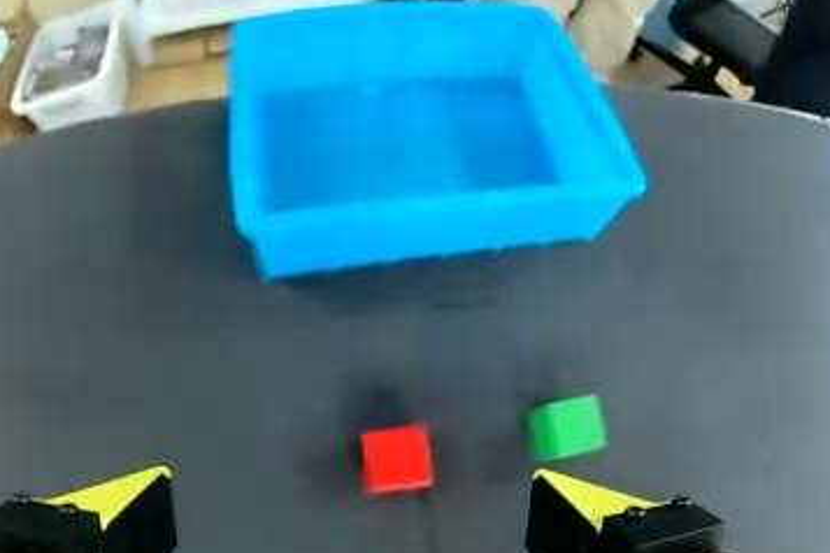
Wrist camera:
**If you tore the picture into two strips with a vertical tear separating the green cube at pixel [566, 426] from the red cube at pixel [394, 454], which strip would the green cube at pixel [566, 426] be on, the right or left strip?**
Right.

**Taking x as the pixel column, increasing rightward, which object would argmax over x return: the green cube at pixel [566, 426] or the red cube at pixel [394, 454]?**
The green cube.

